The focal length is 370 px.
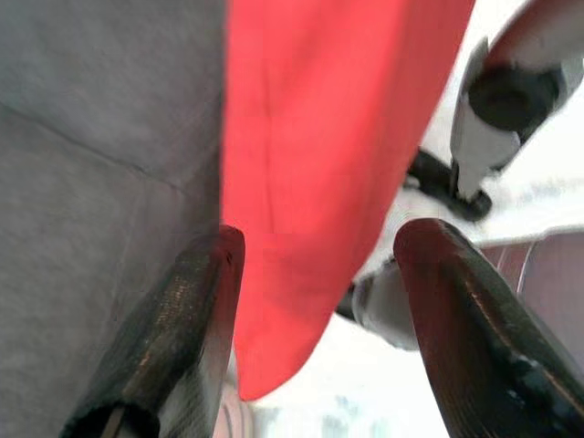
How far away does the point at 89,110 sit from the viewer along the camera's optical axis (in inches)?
12.81

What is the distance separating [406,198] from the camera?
701 mm

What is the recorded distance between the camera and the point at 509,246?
21.0 centimetres

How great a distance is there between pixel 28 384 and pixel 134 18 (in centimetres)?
32.2

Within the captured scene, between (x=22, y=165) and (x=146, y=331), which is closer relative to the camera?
(x=146, y=331)

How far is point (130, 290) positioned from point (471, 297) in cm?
33.9

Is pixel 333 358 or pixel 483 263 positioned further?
pixel 333 358

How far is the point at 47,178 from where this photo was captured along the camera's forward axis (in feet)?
1.068

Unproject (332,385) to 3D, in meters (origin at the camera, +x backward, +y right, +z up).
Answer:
(-0.649, 0.069, -0.297)

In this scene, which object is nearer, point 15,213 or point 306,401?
point 15,213

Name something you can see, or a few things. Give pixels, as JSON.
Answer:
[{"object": "pillow", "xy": [320, 136]}]

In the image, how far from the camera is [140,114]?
326 millimetres

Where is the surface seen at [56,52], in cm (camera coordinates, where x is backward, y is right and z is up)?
(-32.2, -20.9, 14.5)

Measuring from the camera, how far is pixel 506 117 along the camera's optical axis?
1.149 feet

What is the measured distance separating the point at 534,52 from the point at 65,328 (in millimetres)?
464

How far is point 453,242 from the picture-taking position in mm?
81

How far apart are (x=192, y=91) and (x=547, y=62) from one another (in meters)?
0.306

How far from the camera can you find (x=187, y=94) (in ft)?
1.081
